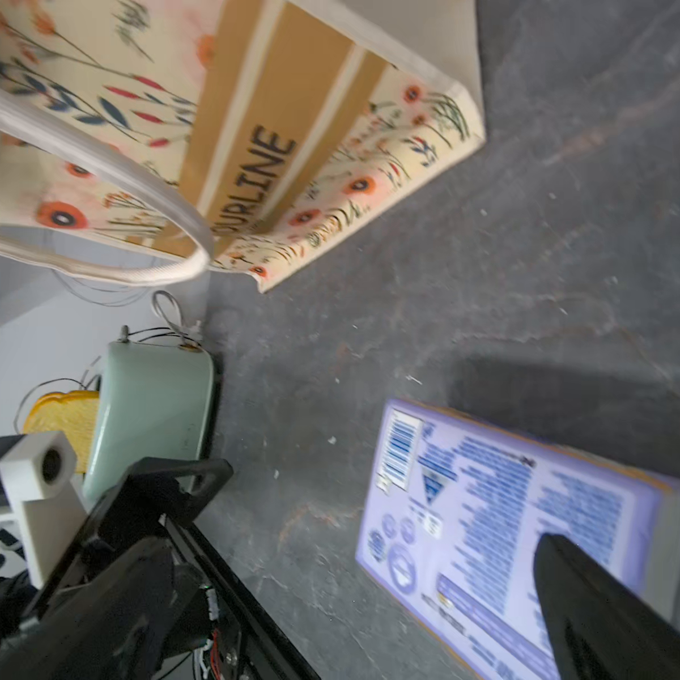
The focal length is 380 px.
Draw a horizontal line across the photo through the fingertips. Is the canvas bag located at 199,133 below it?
No.
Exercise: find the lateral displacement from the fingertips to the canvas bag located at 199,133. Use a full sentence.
In the left-right direction, the canvas bag located at 199,133 is displaced from the claw by 101mm left.
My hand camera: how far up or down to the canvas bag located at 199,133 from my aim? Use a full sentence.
In the wrist camera image, the vertical offset of the canvas bag located at 199,133 from the gripper's pointing line is 89mm up.
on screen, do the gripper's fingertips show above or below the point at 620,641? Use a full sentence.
In the image, the gripper's fingertips are above the point at 620,641.
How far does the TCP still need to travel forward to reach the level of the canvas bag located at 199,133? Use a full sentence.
The fingertips would come level with the canvas bag located at 199,133 after a forward move of 213mm.
